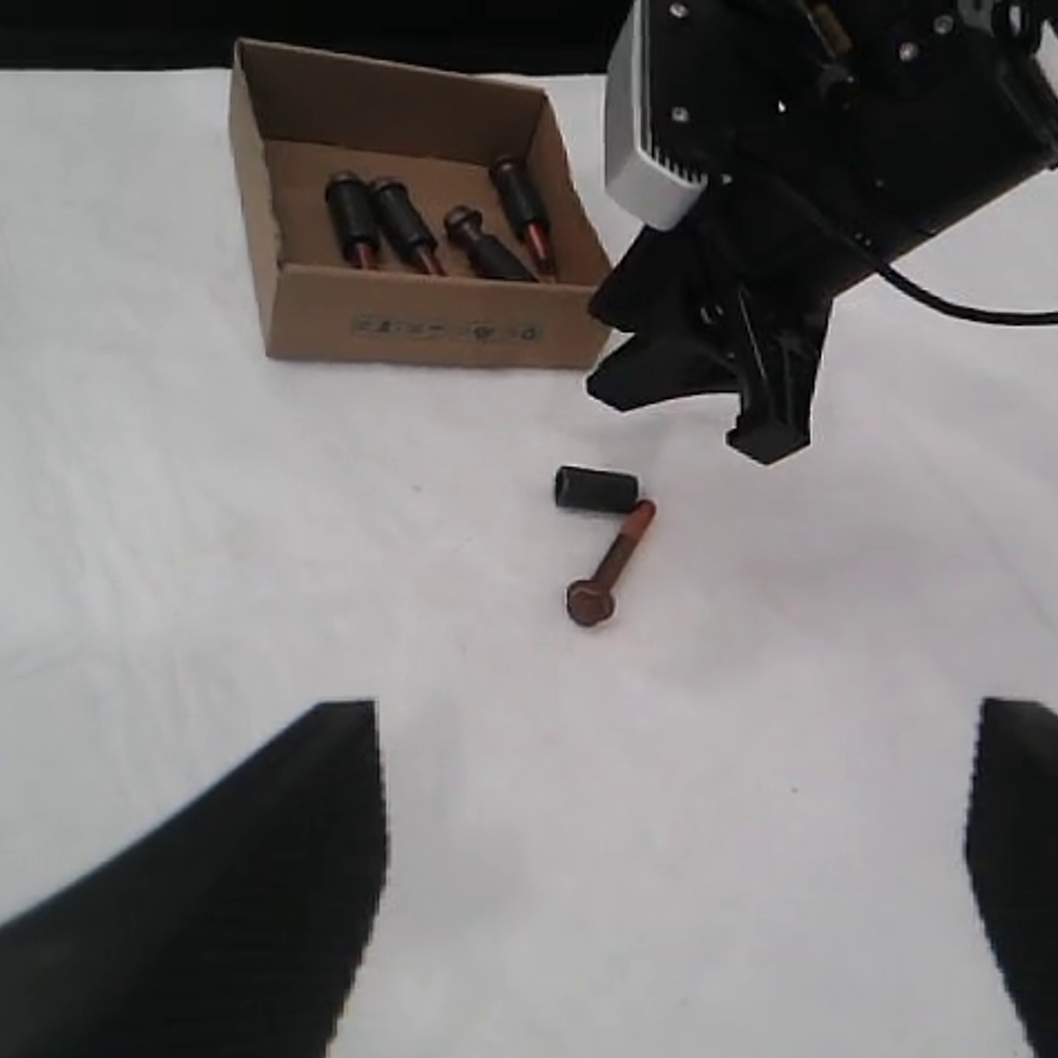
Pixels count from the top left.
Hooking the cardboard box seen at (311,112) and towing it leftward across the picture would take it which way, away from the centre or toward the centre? Away from the centre
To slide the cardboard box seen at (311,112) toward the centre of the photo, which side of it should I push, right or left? Left
